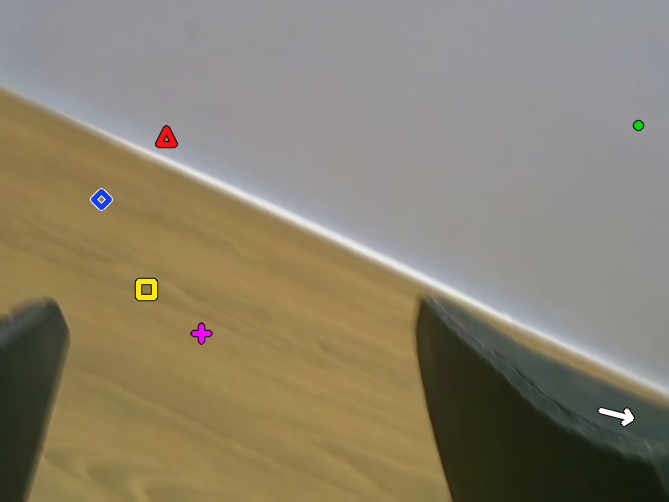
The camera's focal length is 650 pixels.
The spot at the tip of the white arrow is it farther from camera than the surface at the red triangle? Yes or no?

No

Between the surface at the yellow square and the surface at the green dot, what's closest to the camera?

The surface at the yellow square

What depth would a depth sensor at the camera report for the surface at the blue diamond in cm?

52.3 cm

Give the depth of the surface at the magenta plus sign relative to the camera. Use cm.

47.5 cm

